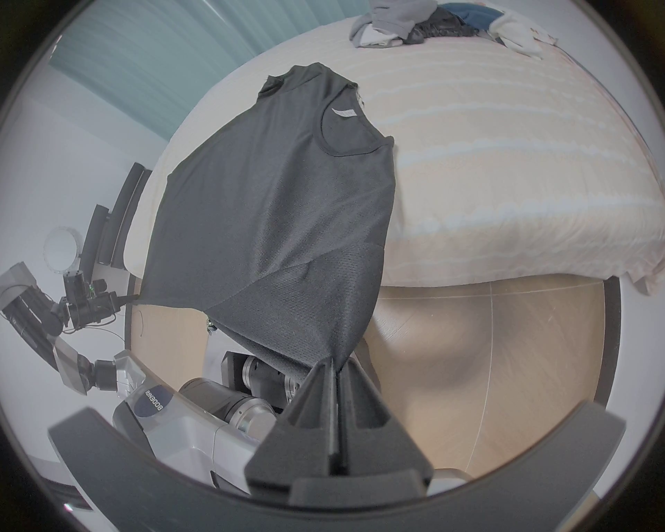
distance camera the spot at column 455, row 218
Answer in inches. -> Roughly 5.7 inches.
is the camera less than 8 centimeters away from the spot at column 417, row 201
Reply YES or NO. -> NO.
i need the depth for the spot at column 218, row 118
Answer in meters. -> Roughly 0.409 meters.
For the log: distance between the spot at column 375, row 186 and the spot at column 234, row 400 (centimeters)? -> Roughly 38.1 centimeters.
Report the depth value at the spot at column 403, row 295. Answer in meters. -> Roughly 0.522 meters.
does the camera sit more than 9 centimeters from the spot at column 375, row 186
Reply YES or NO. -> YES.
